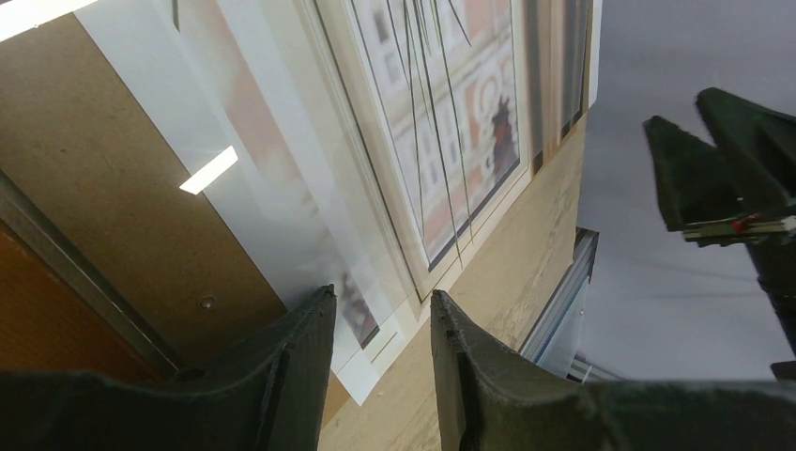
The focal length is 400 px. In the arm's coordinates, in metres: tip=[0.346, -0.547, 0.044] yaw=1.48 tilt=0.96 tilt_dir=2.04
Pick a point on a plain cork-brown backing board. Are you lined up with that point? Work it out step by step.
Plain cork-brown backing board: at (89, 160)
Where the gripper would land, going straight down: (351, 280)
Error right in the picture: about -0.073 m
Error up in the picture: about 0.061 m
Picture right, in the arm's axes = (cos(yaw), sin(yaw)) = (cos(1.48), sin(1.48)) = (0.091, 0.996)
Picture up, in the arm's axes = (-sin(yaw), cos(yaw)) = (-0.996, 0.091)
Move = error right * picture right + error up * picture up = -0.073 * (0.091, 0.996) + 0.061 * (-0.996, 0.091) = (-0.067, -0.067) m
Goal = tip + move = (0.346, -0.547) + (-0.067, -0.067) = (0.279, -0.614) m
Length of the move = sqrt((-0.067)^2 + (-0.067)^2) = 0.095 m
Lined up (within 0.02 m)? 0.095 >= 0.02, so no
